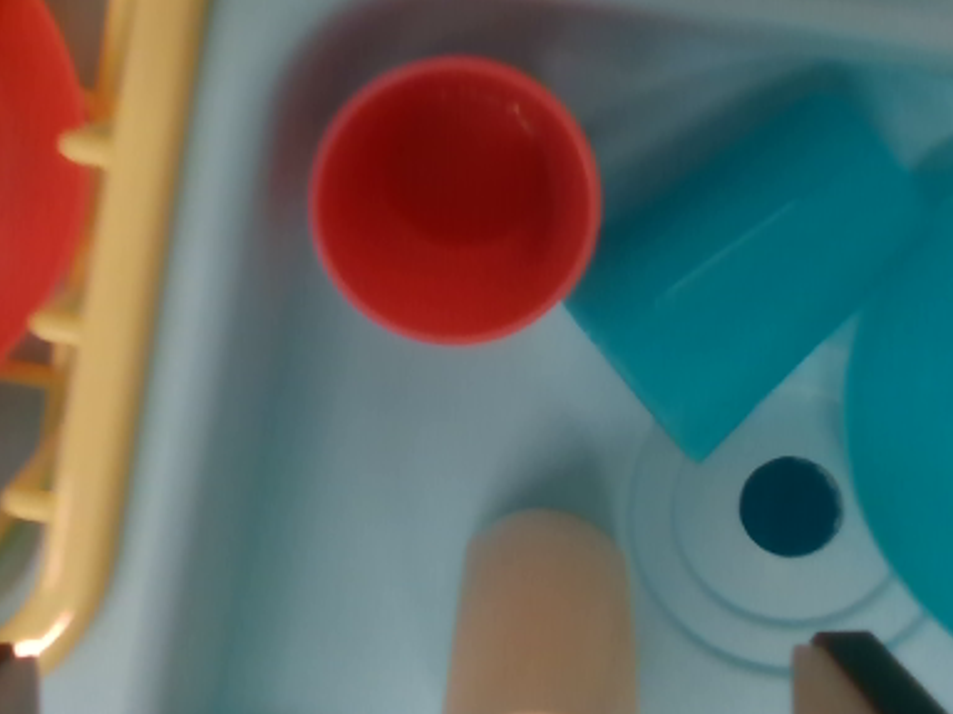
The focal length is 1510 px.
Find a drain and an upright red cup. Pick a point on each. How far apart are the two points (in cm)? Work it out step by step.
Drain: pixel (790, 506), depth ≈ 27.6 cm
Upright red cup: pixel (455, 199), depth ≈ 26.8 cm
Gap in the image plane ≈ 8.3 cm
Depth gap = 27.6 − 26.8 = 0.8 cm
Straight-line distance = √(gap in the image plane² + depth gap²) = √(8.3² + 0.8²) = 8.3 cm
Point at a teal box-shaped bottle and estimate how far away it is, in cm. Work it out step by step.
Pixel: (740, 261)
Opposite edges: (620, 375), (879, 132)
Size in pixels = √((879 − 620)² + (375 − 132)²) = 355 px
Actual size ≈ 5.7 cm
Distance = focal length × actual size / size in pixels = 1510 × 5.7 / 355 = 24.2 cm
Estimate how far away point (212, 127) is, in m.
0.207
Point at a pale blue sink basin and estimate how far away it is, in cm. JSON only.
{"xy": [363, 489], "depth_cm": 27.5}
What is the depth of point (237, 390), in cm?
22.7
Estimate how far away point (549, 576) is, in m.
0.242
